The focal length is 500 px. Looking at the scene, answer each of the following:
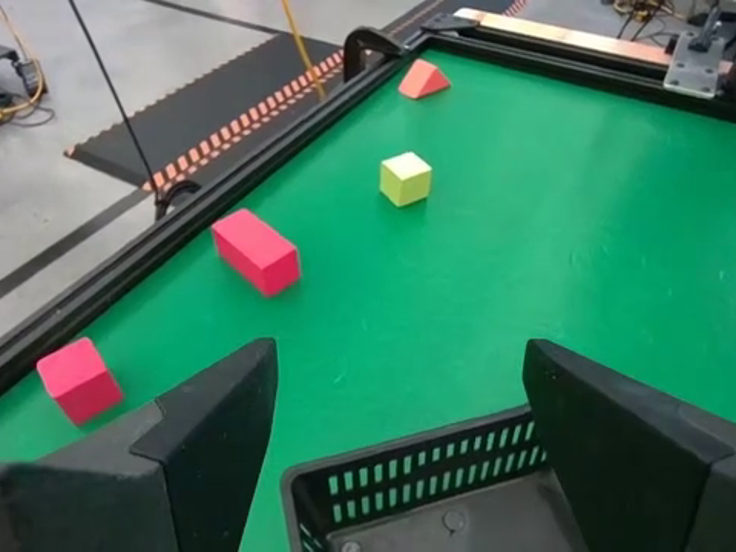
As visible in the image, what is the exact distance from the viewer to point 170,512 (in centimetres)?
6.0

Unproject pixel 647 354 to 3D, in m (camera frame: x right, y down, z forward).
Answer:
(0.179, 0.051, 0.320)

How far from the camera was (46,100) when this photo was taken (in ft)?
7.47

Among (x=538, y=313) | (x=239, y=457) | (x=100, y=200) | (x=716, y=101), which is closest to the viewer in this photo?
(x=239, y=457)

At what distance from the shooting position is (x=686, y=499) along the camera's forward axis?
0.06 m

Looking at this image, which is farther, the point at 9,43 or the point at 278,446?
the point at 9,43

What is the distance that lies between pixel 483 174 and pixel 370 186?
0.346 ft

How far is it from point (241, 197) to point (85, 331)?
16.4 cm

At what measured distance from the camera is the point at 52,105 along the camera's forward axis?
224.4cm

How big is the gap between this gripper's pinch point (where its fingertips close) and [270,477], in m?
0.18

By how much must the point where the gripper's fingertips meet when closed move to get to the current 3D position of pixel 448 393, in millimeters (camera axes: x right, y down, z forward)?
(40, 50, 189)

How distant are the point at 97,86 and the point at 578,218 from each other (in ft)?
8.60

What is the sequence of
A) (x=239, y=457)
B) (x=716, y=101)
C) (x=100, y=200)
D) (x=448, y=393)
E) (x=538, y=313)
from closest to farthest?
(x=239, y=457) → (x=448, y=393) → (x=538, y=313) → (x=716, y=101) → (x=100, y=200)

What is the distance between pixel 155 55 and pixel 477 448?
2.93m

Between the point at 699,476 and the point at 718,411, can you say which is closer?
the point at 699,476

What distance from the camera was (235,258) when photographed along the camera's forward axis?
0.35 m

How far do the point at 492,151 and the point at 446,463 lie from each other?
0.34 meters

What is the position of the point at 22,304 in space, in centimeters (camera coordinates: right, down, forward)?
(-102.1, 8.3, 143.0)

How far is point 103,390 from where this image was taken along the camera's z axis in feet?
0.90

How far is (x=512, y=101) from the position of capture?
0.55 meters

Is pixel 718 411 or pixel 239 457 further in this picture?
pixel 718 411

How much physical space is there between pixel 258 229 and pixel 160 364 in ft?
0.37

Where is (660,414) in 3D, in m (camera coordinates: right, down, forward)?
(0.041, 0.020, 0.070)

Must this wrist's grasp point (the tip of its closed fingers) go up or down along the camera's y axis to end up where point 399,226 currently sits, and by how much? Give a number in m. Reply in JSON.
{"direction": "up", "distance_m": 0.060}

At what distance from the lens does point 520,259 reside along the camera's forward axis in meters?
0.38

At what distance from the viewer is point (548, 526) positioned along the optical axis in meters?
0.24

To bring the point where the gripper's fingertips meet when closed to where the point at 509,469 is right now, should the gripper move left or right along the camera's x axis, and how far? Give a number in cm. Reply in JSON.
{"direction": "right", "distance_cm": 6.5}
